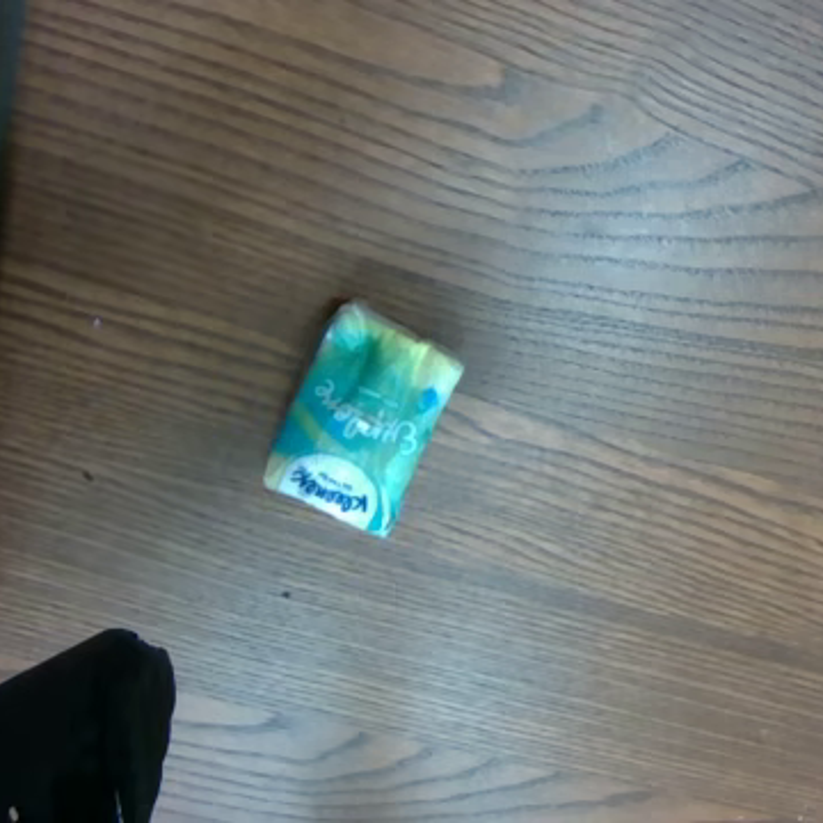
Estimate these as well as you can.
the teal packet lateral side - Left.
